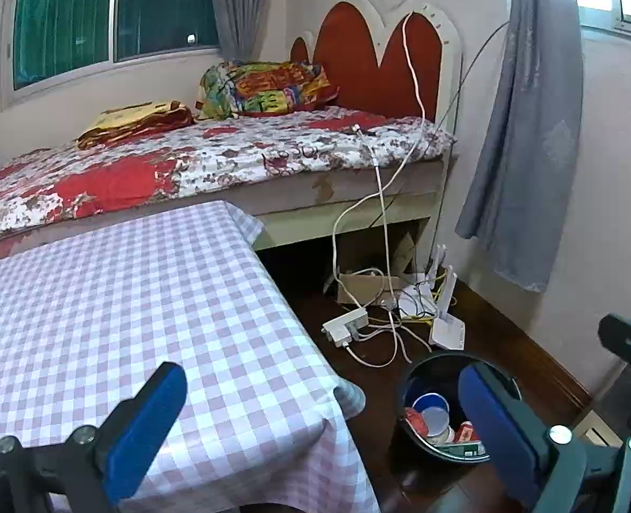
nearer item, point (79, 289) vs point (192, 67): Point (79, 289).
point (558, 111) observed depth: 47 cm.
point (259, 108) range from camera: 137 cm.
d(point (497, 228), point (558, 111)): 31 cm.
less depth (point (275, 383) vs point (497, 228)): Point (275, 383).
